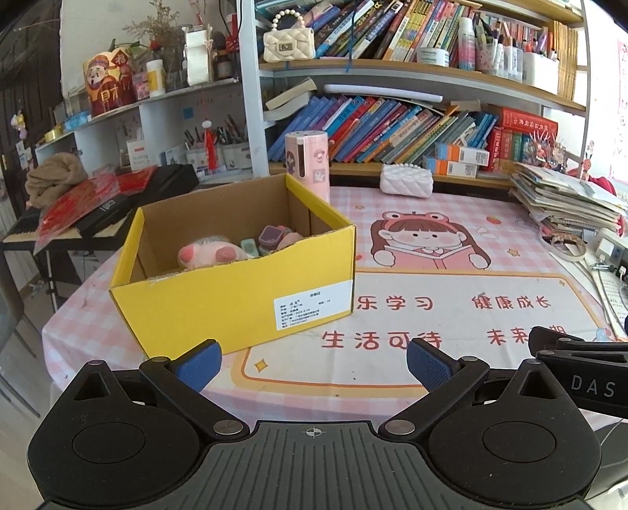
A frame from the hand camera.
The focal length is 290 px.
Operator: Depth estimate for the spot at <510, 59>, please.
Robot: about 447 mm
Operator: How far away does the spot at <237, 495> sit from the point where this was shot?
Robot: about 40 mm
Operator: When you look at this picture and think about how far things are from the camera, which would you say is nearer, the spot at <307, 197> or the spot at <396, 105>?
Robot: the spot at <307, 197>
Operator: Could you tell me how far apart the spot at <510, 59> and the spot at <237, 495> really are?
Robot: about 840 mm
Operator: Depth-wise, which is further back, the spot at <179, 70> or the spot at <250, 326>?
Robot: the spot at <179, 70>
